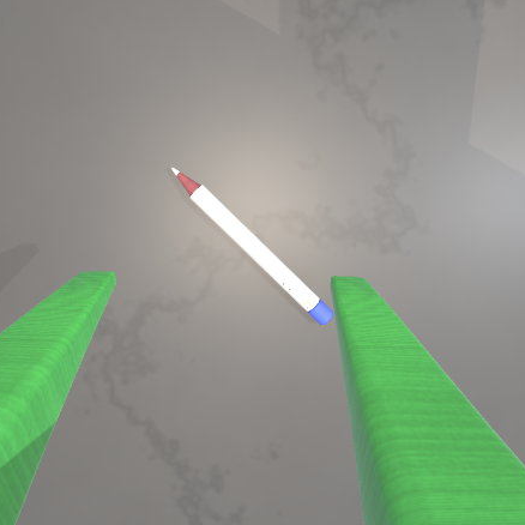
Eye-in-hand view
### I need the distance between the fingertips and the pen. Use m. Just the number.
0.152

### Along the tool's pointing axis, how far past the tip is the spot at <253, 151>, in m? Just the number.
0.166

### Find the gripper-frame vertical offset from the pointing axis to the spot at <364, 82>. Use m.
0.004 up

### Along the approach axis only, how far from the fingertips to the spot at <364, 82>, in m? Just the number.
0.186

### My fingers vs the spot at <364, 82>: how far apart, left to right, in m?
0.063 to the right

